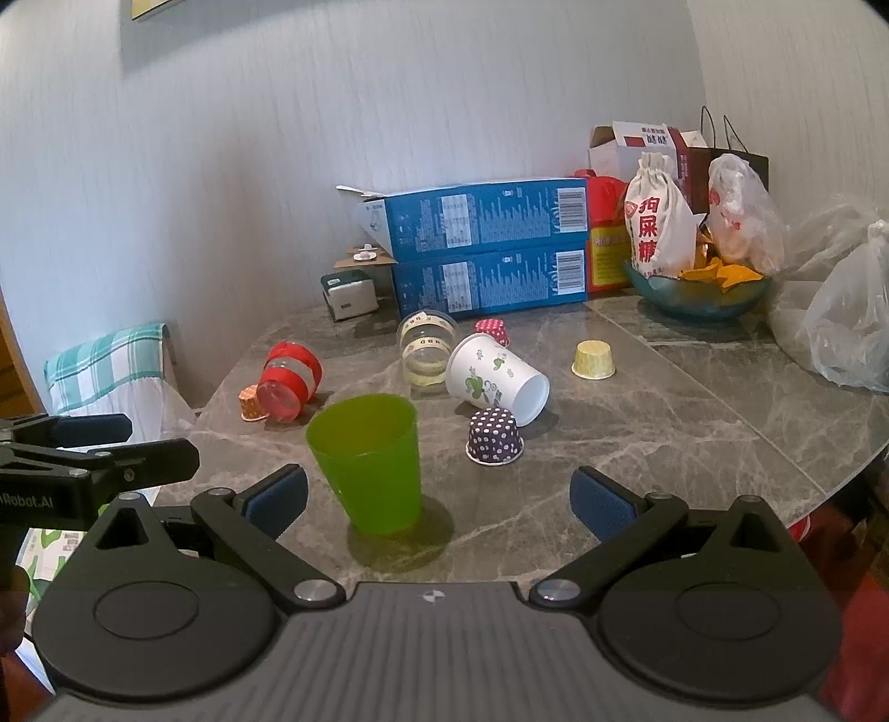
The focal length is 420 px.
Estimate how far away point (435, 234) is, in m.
0.580
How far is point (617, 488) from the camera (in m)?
0.105
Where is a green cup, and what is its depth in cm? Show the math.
Position in the image: (362, 440)
Edge pixels: (320, 468), (418, 461)
Size in the image = sqrt((418 - 320)^2 + (468 - 461)^2) = 98 px
Physical size: about 6.3 cm
Distance = focal length * physical size / size in the image = 420 * 6.3 / 98 = 27.0 cm
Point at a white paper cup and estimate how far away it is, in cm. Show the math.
Position in the image: (483, 374)
Edge pixels: (450, 355), (545, 403)
Size in the image = sqrt((545 - 450)^2 + (403 - 355)^2) = 106 px
Physical size: about 9.8 cm
Distance = focal length * physical size / size in the image = 420 * 9.8 / 106 = 38.8 cm
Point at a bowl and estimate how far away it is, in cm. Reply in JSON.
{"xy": [677, 296], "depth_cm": 47.9}
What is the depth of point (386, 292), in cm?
79.4
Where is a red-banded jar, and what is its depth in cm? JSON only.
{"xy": [291, 374], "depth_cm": 42.5}
